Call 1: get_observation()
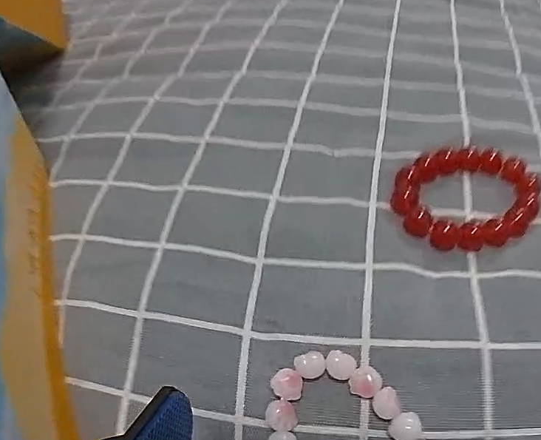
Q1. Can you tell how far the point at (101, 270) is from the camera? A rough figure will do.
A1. About 21 cm.

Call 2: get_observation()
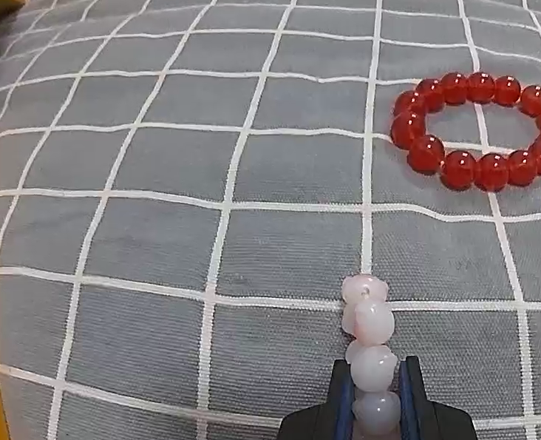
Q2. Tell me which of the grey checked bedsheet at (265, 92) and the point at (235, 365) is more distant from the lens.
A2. It's the grey checked bedsheet at (265, 92).

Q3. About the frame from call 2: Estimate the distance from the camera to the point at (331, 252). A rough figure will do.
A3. I'd say 14 cm.

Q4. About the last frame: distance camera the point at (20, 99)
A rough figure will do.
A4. It's roughly 22 cm from the lens.

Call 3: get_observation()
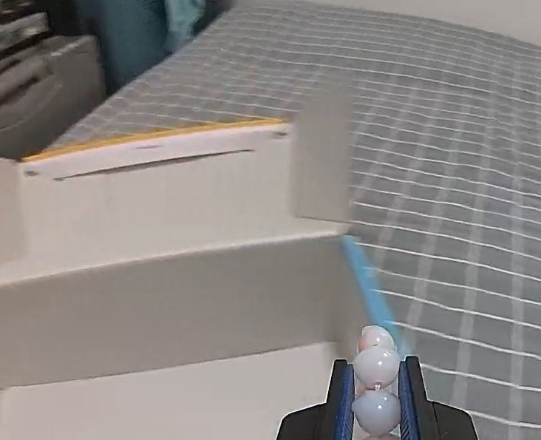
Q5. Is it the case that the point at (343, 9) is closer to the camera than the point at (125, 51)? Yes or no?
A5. no

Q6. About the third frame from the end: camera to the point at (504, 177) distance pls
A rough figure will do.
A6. I'd estimate 22 cm.

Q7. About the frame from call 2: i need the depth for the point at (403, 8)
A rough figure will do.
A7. Depth: 23 cm.

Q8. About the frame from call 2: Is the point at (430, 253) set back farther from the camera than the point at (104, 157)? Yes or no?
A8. no

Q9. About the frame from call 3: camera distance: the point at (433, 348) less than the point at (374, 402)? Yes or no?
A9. no

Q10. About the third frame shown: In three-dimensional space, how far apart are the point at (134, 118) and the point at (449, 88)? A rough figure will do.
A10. I'd say 59 cm.

